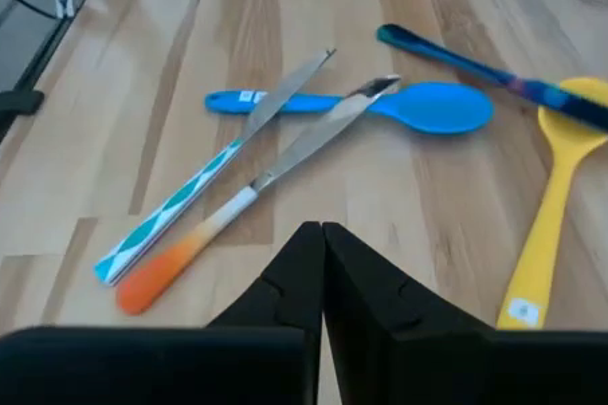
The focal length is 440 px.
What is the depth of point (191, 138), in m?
0.322
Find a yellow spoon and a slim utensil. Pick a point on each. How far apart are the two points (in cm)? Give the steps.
Yellow spoon: pixel (573, 138), depth ≈ 25.6 cm
Slim utensil: pixel (150, 278), depth ≈ 24.9 cm
Gap across the image ≈ 25.9 cm
Depth gap = 25.6 - 24.9 = 0.7 cm
Distance = sqrt(gap across the image^2 + depth gap^2) = sqrt(25.9^2 + 0.7^2) = 25.9 cm
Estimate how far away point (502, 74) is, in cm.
29.7
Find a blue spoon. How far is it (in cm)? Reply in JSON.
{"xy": [443, 109], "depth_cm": 28.6}
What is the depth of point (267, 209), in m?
0.271
